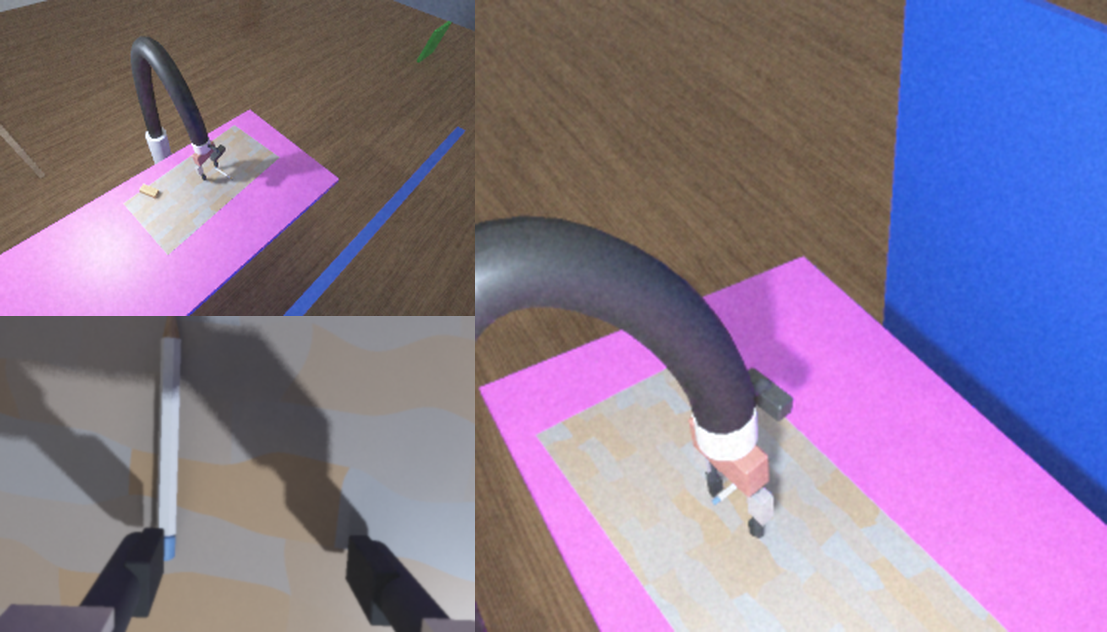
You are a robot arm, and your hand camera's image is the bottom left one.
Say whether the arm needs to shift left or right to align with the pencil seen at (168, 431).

Left

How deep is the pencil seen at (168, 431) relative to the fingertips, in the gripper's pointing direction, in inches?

0.6 inches

